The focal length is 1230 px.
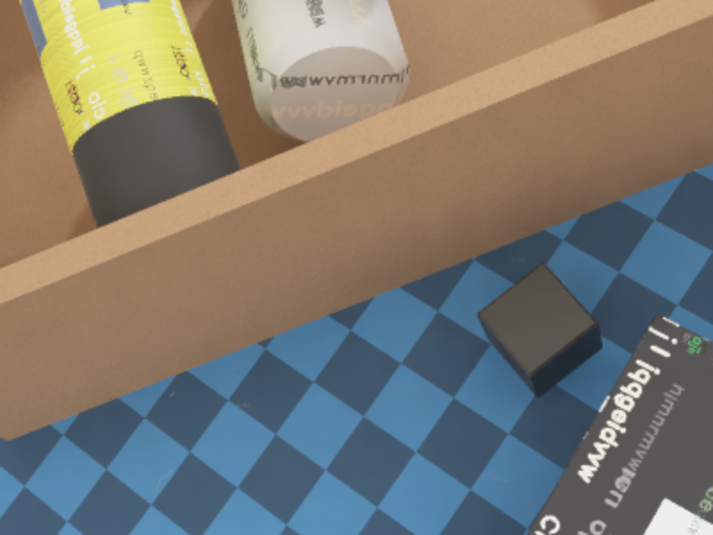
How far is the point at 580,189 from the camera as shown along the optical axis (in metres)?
0.50

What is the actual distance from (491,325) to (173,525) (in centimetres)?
16.0

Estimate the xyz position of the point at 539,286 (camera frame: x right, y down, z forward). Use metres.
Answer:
(0.072, 0.007, 0.484)

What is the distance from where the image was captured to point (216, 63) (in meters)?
0.59

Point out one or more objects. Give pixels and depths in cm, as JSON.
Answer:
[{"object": "jar", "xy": [309, 27], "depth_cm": 48.0}, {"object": "box", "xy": [665, 526], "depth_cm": 40.7}, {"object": "cube", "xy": [540, 329], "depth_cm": 47.7}]

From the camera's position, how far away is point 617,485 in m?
0.42

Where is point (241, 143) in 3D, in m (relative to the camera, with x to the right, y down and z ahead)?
(-0.054, -0.058, 0.575)

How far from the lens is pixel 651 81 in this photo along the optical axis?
0.44 meters

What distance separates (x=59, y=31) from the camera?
0.47 meters

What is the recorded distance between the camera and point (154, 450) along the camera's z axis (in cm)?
53.3

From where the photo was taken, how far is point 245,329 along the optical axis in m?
0.52

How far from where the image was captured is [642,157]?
49.5 cm
